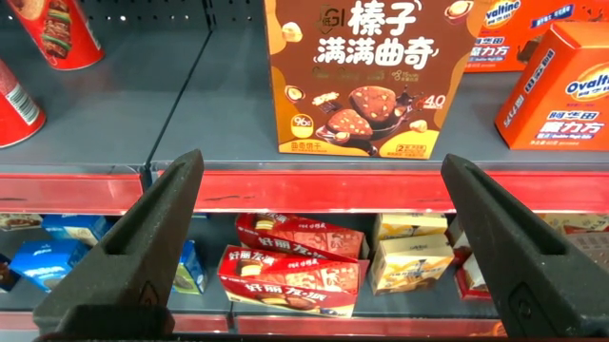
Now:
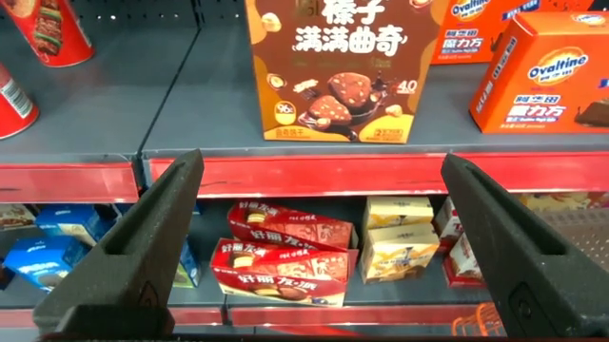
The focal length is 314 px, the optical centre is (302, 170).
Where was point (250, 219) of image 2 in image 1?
[258, 226]
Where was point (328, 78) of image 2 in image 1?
[350, 91]
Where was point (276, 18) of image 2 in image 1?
[297, 28]
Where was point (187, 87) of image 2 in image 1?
[198, 94]
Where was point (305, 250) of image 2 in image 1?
[315, 259]
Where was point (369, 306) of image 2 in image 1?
[379, 318]
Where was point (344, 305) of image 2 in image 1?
[353, 316]
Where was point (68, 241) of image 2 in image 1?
[75, 245]
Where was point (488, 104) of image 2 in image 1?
[518, 119]
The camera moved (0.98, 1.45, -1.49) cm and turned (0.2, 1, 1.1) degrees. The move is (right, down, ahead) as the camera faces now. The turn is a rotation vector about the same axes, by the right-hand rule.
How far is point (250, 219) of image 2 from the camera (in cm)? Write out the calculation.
Same point in image 1: (258, 226)
Lens distortion: small
Without the rotation = (258, 226) rotated by (-0.2, -1, -1.1) degrees = (253, 228)
Parallax in y = 228 - 219 = 9 px, too small to triangulate
Depth ≈ 58.4 cm
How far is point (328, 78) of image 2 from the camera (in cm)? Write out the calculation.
Same point in image 1: (350, 91)
Lens distortion: small
Without the rotation = (350, 91) rotated by (-0.2, -1, -1.1) degrees = (343, 92)
Parallax in x = 343 - 328 = 15 px
Pixels from centre = 343 - 302 = 41 px
Depth = (focal length * move right - pixels from centre * move ahead) / parallax = (314 * 0.98 - 41 * (-1.49)) / 15 = (307.72 - (-61.09)) / 15 = 368.81 / 15 = 24.6 cm
